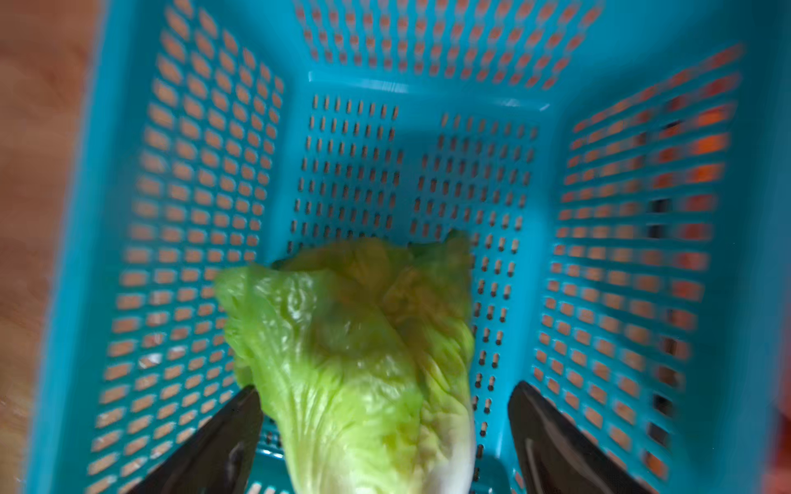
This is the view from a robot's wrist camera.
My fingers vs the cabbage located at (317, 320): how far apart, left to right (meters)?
Left: 0.03 meters
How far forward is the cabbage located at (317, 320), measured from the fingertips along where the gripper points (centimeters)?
Around 4 centimeters
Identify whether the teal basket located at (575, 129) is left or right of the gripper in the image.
Right
